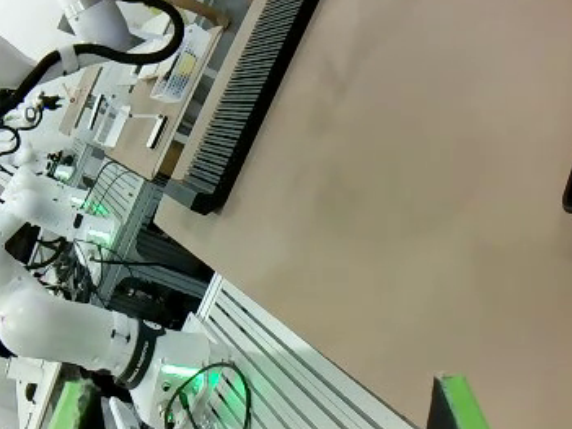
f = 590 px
the tabletop near (439, 196)-to-point (349, 199) depth gap (cm):
12.0
depth reading for point (256, 227) (cm):
78.3
point (491, 307)/point (124, 265) closer to camera:
point (491, 307)
